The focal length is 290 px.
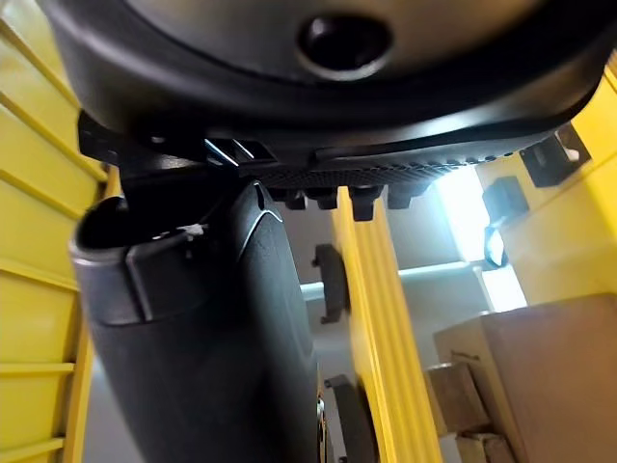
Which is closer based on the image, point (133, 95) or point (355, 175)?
point (133, 95)

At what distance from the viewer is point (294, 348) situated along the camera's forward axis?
84mm

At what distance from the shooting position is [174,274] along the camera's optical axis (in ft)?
0.17

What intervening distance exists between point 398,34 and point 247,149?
3.5 centimetres

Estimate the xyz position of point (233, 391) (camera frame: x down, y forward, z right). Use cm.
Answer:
(3.3, 6.1, -1.7)

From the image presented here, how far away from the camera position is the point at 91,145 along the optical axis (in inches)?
2.72

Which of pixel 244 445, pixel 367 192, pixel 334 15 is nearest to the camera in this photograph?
pixel 334 15

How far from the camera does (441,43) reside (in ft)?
0.14

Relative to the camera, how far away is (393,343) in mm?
309

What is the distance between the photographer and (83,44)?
4.4 cm

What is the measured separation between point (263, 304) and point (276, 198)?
5.1 centimetres

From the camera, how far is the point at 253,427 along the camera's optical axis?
6.4cm

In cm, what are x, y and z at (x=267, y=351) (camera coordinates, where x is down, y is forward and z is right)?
(2.7, 6.7, -1.1)

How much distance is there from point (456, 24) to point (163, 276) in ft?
0.20

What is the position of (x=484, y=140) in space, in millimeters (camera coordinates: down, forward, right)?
(-18, 56, 33)

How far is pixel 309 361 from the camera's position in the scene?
101mm

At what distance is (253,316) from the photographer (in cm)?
6.4

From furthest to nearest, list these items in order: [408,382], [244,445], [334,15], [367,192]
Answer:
[408,382], [367,192], [244,445], [334,15]

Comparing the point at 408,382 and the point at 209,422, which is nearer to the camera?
the point at 209,422

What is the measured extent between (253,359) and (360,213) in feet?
0.26

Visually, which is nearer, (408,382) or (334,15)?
(334,15)

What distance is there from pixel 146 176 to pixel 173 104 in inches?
0.93

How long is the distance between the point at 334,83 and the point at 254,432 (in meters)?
0.07
